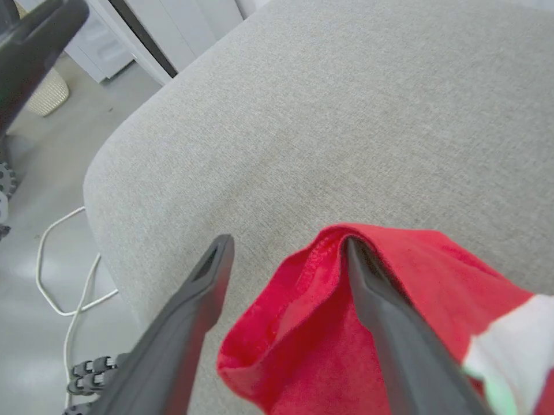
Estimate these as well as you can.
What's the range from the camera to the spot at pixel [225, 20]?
93.8 cm
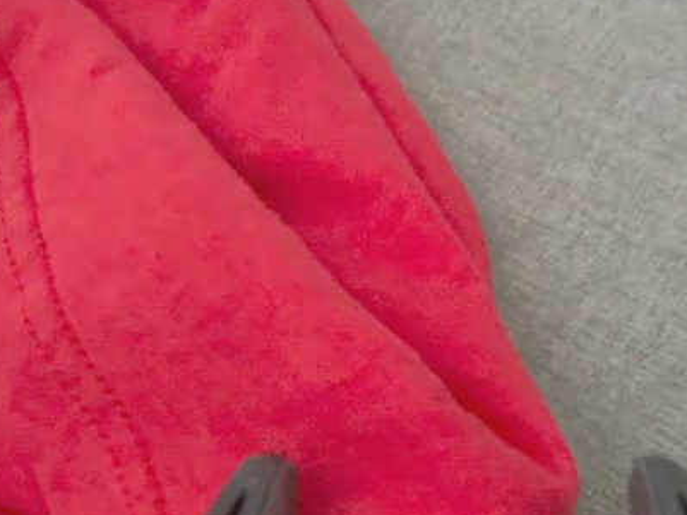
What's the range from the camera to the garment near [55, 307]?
12.5 cm
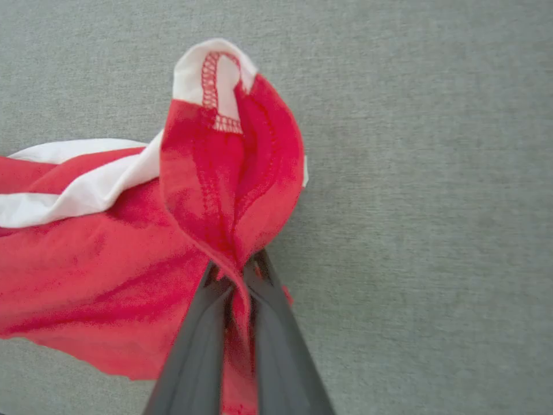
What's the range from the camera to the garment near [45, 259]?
14.8 cm
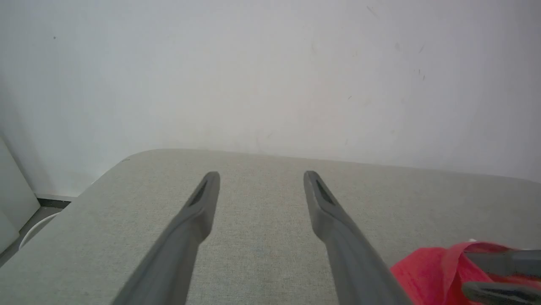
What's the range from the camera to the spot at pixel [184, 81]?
54.1 cm
